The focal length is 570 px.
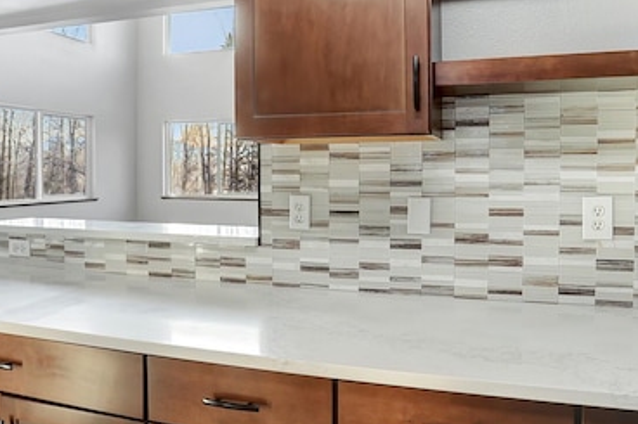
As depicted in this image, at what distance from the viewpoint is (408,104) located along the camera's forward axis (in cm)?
136

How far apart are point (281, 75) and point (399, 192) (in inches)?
21.4

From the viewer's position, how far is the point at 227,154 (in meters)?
7.84

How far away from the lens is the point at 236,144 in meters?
7.97

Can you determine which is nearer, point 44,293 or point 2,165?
point 44,293

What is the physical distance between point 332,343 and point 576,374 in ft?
1.65

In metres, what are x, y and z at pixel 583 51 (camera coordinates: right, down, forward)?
(0.72, -0.44, 1.55)

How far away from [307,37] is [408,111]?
0.33 meters

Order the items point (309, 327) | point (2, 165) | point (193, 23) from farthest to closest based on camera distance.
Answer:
point (193, 23) > point (2, 165) > point (309, 327)

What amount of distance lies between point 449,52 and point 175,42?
7.06 meters

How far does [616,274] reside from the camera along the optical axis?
63.2 inches

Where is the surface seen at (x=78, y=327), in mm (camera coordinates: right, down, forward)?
(-601, 287, 1450)

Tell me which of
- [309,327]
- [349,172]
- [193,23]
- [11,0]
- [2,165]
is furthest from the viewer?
[193,23]

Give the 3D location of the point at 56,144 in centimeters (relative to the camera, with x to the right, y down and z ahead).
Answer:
(-323, -84, 697)

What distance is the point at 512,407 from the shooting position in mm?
1095

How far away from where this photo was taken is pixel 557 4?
5.11 ft

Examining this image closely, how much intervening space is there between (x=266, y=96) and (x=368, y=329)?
2.14 feet

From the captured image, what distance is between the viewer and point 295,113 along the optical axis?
57.7 inches

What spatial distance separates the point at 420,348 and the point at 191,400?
1.73 ft

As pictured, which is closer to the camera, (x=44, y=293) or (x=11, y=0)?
(x=44, y=293)

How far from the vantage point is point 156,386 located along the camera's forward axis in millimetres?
1354

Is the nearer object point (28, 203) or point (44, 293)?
point (44, 293)

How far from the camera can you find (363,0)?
4.53ft
